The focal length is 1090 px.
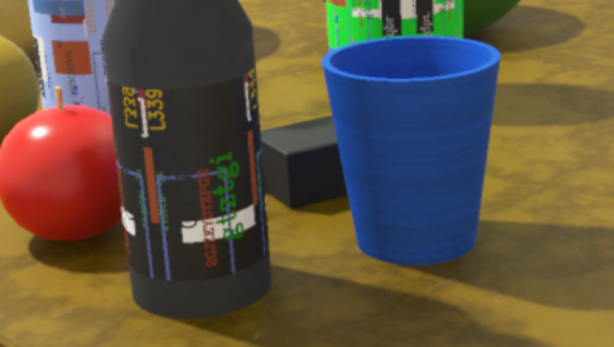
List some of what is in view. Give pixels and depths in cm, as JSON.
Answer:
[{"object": "bottle", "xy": [185, 121], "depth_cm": 37.2}, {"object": "cup", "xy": [413, 141], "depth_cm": 40.3}]

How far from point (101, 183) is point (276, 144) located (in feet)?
0.279

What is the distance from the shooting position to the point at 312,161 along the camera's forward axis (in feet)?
1.599

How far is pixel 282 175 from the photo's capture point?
1.603ft

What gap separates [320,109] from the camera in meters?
0.632

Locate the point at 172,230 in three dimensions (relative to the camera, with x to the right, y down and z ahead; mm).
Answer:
(-47, 20, 386)

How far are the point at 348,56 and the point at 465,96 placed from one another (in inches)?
2.53

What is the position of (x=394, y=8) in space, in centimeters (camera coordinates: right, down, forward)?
(4.7, -8.8, 57.8)

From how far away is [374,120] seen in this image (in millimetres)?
403

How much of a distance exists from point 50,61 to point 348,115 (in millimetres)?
188

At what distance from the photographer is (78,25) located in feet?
1.701

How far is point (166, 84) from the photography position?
368mm

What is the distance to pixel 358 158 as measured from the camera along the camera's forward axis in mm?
417

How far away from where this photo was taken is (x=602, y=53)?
0.713 m
